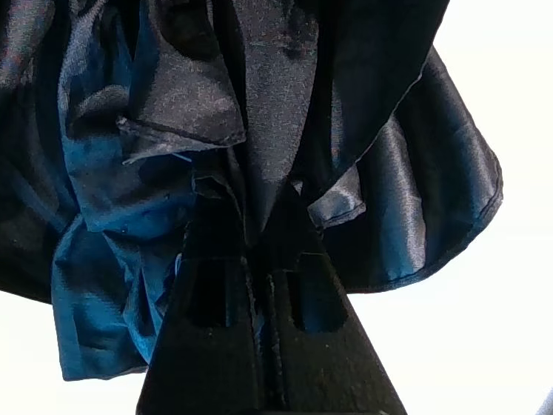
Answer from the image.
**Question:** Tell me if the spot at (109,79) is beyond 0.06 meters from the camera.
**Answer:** Yep.

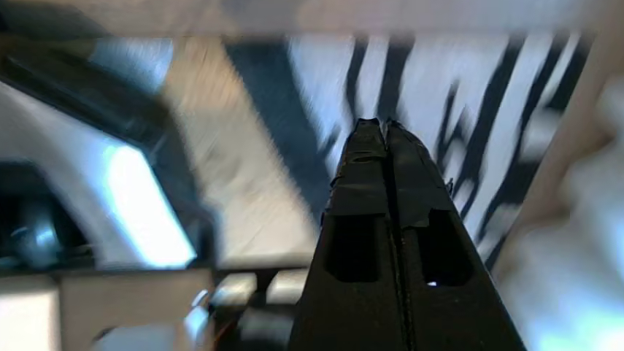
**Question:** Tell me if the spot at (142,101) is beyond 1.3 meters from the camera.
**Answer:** Nope.

